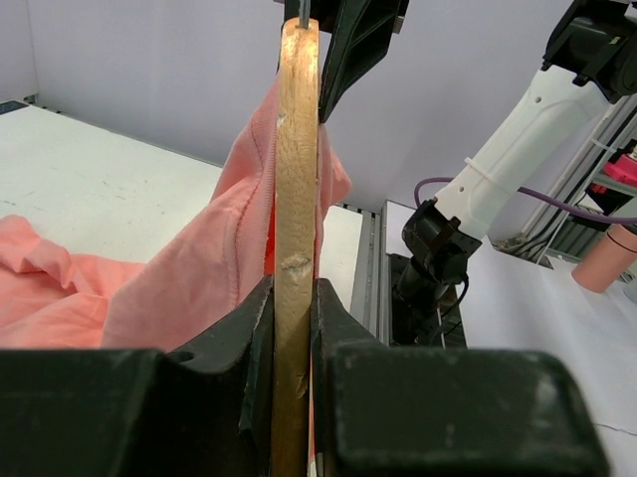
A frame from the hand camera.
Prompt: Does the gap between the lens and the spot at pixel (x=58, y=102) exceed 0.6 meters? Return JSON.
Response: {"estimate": true}

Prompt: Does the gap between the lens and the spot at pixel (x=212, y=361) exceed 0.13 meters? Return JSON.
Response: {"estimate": false}

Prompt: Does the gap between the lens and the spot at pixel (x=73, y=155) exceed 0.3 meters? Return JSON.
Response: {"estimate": true}

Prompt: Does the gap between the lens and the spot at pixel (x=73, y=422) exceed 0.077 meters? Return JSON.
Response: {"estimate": false}

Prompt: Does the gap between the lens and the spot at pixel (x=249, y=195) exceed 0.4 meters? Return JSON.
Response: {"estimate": false}

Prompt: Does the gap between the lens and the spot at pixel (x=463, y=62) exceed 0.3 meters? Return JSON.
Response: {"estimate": true}

